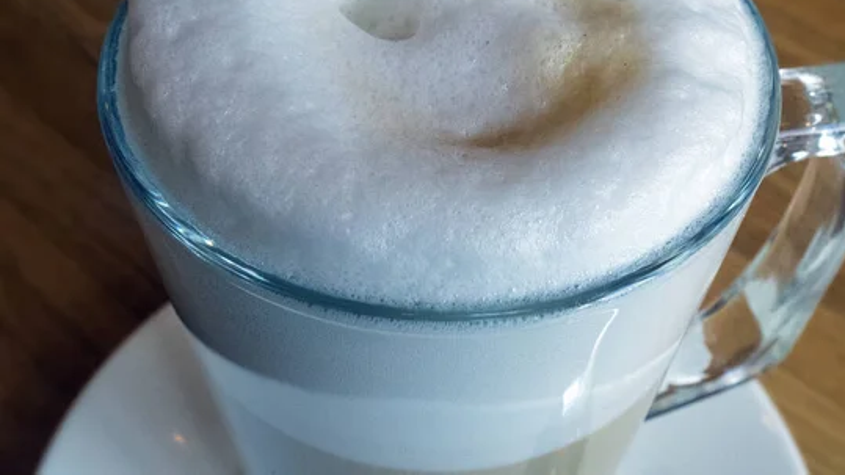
Can you tell how far the mug rim is from the camera?
A. 0.172 metres
B. 0.265 metres
C. 0.112 metres
A. 0.172 metres
Please tell me the depth of the glass handle as seen from the camera.
A. 0.137 metres
B. 0.237 metres
B. 0.237 metres
Please determine how far apart the mug rim at <366, 309> and the glass handle at <806, 232> are.
A. 0.088 metres
B. 0.145 metres
A. 0.088 metres
